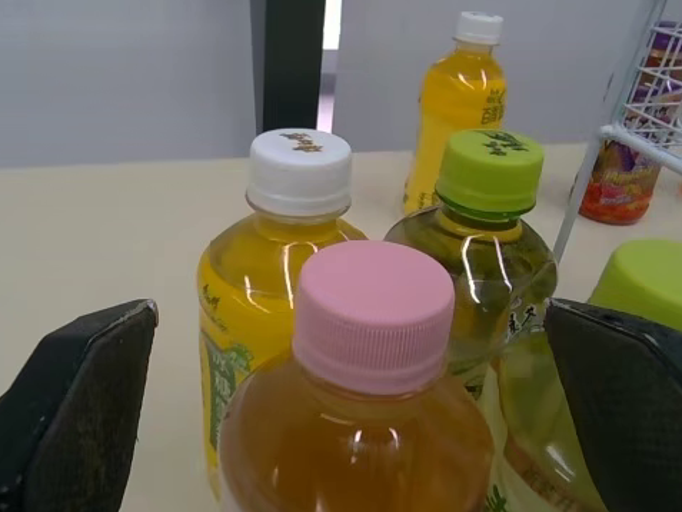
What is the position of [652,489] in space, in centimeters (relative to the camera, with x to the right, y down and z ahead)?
(4.0, 3.0, 7.4)

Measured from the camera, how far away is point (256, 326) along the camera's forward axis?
16.6 centimetres

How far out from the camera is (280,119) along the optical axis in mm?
691

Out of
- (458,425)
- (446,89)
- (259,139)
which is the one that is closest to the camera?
(458,425)

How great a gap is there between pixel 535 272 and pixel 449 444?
0.282 feet

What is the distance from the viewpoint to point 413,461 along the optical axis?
0.109 meters

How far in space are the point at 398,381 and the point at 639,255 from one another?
63 mm

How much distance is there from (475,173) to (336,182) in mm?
44

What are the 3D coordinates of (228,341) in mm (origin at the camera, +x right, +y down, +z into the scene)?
(-35, 27, 174)

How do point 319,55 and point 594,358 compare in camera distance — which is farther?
point 319,55

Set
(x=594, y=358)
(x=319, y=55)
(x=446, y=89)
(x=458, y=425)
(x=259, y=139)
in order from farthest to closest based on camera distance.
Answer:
(x=319, y=55)
(x=446, y=89)
(x=259, y=139)
(x=458, y=425)
(x=594, y=358)

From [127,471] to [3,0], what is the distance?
0.608 m

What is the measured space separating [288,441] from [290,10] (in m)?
0.604

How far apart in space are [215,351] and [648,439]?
0.439ft

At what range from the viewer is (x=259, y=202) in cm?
16.2

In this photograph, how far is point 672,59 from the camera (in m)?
0.448

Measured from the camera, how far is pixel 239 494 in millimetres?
114

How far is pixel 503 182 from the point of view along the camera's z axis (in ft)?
0.564

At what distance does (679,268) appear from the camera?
0.120 m

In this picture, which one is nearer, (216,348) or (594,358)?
(594,358)

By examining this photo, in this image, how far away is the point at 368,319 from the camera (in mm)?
95

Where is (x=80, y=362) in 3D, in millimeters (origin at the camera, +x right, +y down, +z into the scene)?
(-32, 13, 68)

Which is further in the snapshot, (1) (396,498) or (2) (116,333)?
(1) (396,498)
